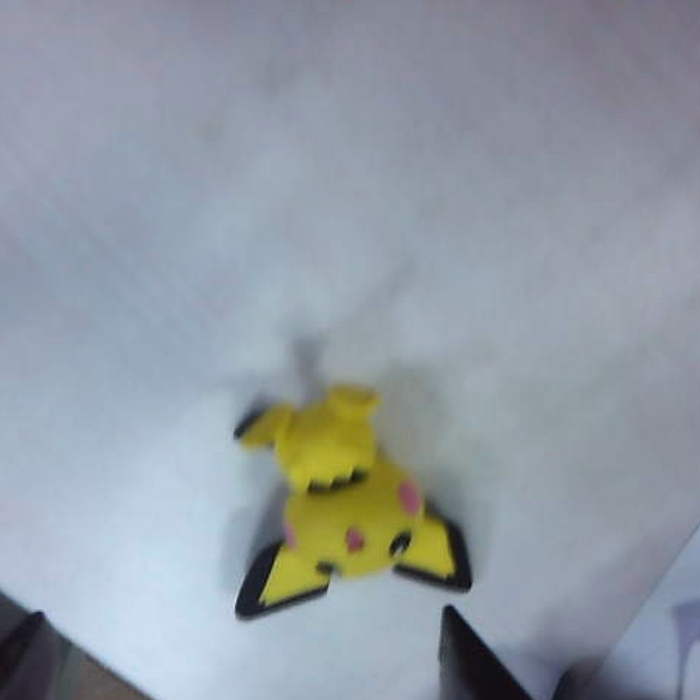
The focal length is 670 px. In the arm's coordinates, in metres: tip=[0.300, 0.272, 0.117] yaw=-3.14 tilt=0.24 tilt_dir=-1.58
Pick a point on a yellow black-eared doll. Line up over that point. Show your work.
Yellow black-eared doll: pixel (344, 498)
Going straight down, the gripper lands at: (280, 424)
Offset right in the picture ≈ 0.015 m
Offset up in the picture ≈ -0.013 m
Picture right, in the arm's axes = (cos(yaw), sin(yaw)) = (cos(-3.14), sin(-3.14)) = (-1.000, -0.002)
Picture up, in the arm's axes = (-sin(yaw), cos(yaw)) = (0.002, -1.000)
Move = offset right * picture right + offset up * picture up = 0.015 * (-1.000, -0.002) + (-0.013) * (0.002, -1.000) = (-0.015, 0.013) m
New position = tip + move = (0.300, 0.272) + (-0.015, 0.013) = (0.285, 0.285) m
Length of the move = sqrt((-0.015)^2 + 0.013^2) = 0.01985 m
Lined up before the move (within 0.02 m)? 0.01985 < 0.02, so yes
